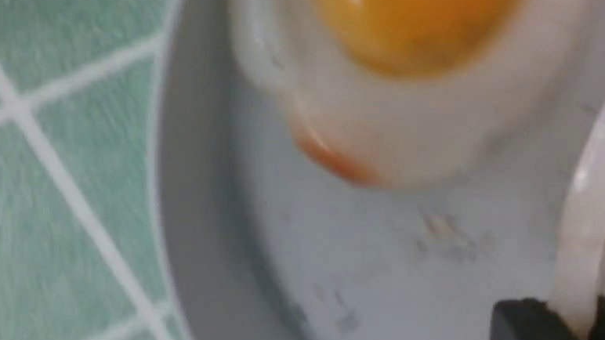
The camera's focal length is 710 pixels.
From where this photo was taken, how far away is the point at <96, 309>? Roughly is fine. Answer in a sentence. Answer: The image puts the point at <96, 309> at a depth of 140 mm.
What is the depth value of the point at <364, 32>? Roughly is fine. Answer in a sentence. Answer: Measured from the camera, the point at <364, 32> is 127 mm away.
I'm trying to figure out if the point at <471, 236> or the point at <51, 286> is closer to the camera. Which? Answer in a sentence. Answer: Comparing how far the point at <471, 236> and the point at <51, 286> are from the camera, the nearer is the point at <51, 286>.
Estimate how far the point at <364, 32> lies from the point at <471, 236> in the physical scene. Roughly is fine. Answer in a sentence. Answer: As the crow flies, the point at <471, 236> to the point at <364, 32> is 59 mm.
